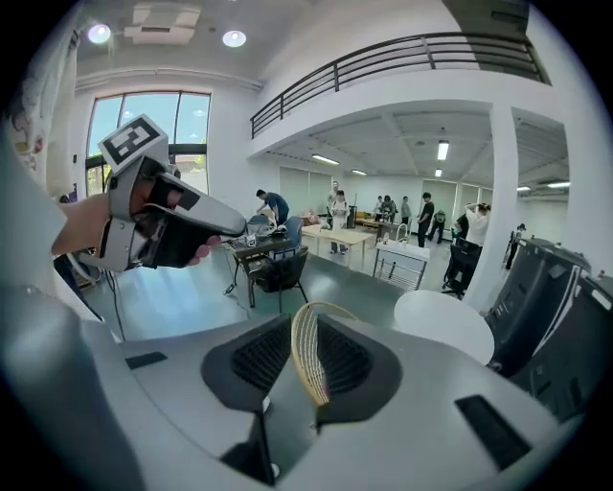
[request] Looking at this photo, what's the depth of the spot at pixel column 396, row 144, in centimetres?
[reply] 288 cm from the camera.
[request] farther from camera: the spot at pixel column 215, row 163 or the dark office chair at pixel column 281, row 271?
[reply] The spot at pixel column 215, row 163 is the farther one.
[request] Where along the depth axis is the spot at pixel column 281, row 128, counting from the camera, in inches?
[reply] I'd estimate 109 in.
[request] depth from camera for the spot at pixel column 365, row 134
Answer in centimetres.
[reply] 272 cm from the camera.
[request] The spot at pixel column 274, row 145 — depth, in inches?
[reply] Around 126 in.
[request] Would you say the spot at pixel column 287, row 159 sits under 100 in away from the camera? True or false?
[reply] False
